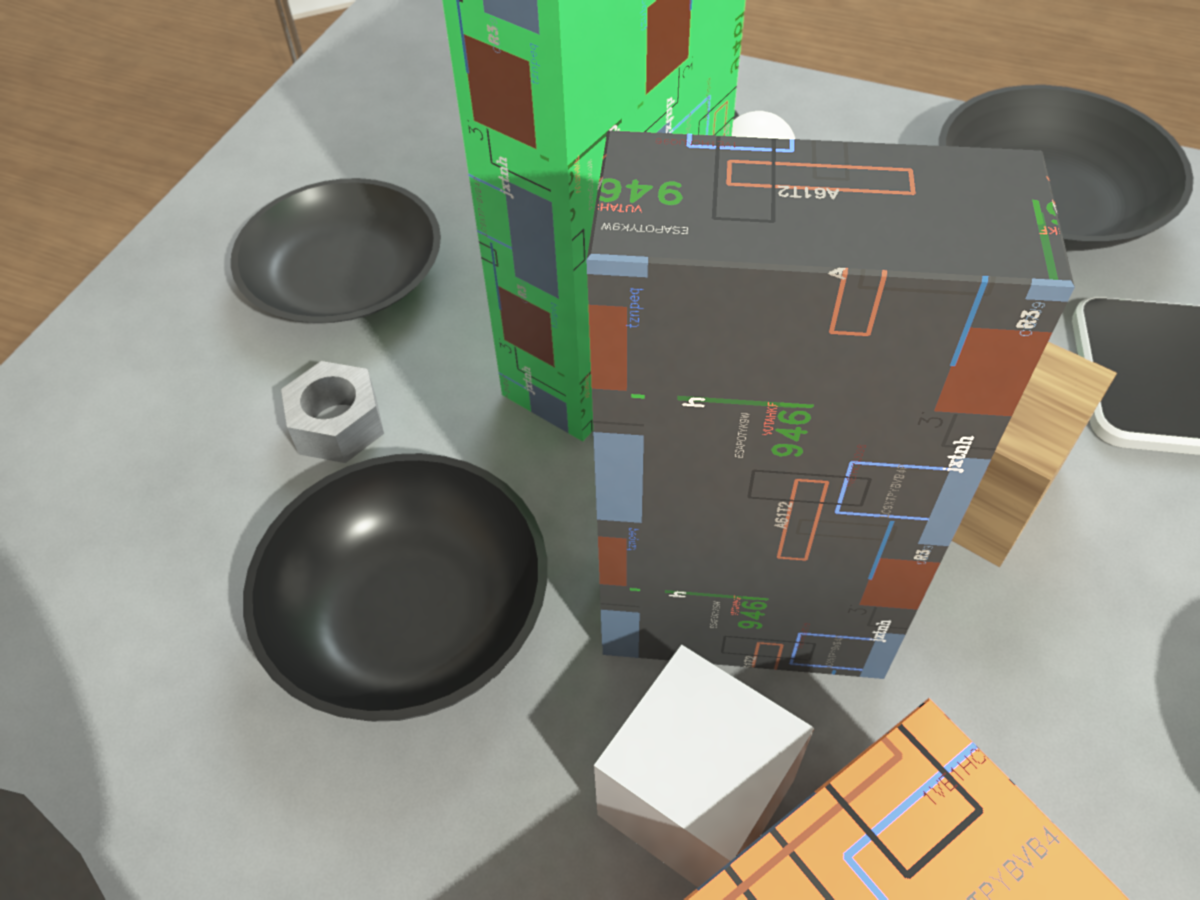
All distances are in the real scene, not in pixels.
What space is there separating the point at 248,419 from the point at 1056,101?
0.377 metres

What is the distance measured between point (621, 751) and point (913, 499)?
10.0 cm

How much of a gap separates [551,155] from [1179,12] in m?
1.963

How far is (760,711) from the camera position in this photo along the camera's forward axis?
27.8cm

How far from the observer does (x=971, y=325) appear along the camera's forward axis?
0.198m

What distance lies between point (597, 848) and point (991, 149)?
21.2 cm

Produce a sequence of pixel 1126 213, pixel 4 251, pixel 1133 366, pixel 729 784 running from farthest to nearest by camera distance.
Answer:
pixel 4 251 > pixel 1126 213 > pixel 1133 366 > pixel 729 784

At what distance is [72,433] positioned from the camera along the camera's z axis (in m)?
0.392

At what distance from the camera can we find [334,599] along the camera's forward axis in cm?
34.3

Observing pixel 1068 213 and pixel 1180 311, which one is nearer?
pixel 1180 311

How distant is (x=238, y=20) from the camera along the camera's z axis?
185.3cm

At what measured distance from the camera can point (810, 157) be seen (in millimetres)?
210

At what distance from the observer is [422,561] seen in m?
0.351

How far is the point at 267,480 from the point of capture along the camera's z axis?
37.7cm

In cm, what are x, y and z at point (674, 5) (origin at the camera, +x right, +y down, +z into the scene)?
(2.1, -12.4, 28.9)

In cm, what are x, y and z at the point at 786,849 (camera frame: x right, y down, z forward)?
(4.3, 9.2, 23.8)

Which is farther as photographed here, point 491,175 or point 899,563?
point 491,175

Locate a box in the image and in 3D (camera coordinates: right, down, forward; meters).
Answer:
(802,382), at (0.042, -0.014, 0.217)
